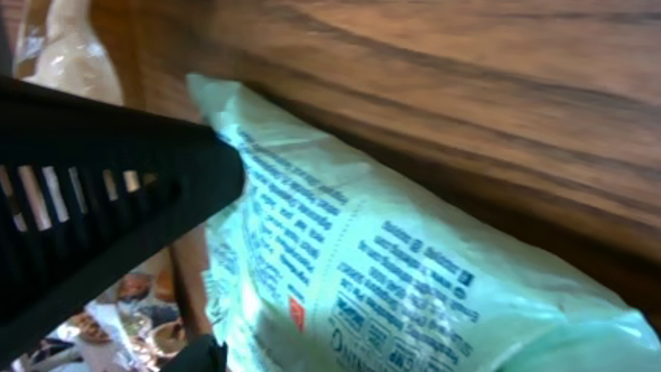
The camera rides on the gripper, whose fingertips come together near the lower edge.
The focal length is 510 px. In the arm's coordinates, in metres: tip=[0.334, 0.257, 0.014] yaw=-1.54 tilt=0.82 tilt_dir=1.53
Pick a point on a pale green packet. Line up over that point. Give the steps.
Pale green packet: pixel (422, 336)
Spot straight below the gripper: (353, 362)
Offset right in the picture ~ 0.013 m
Offset up in the picture ~ 0.014 m
Picture right, in the arm's axes = (cos(yaw), sin(yaw)) = (cos(-1.54), sin(-1.54)) = (0.031, -1.000)
Picture up, in the arm's axes = (-sin(yaw), cos(yaw)) = (1.000, 0.031)
Move = offset right * picture right + offset up * picture up = 0.013 * (0.031, -1.000) + 0.014 * (1.000, 0.031) = (0.014, -0.013) m
New position = tip + move = (0.334, 0.257) + (0.014, -0.013) = (0.348, 0.244) m
Length of the move = sqrt(0.014**2 + (-0.013)**2) = 0.019 m
Lined up already (within 0.02 m)? 0.019 < 0.02, so yes
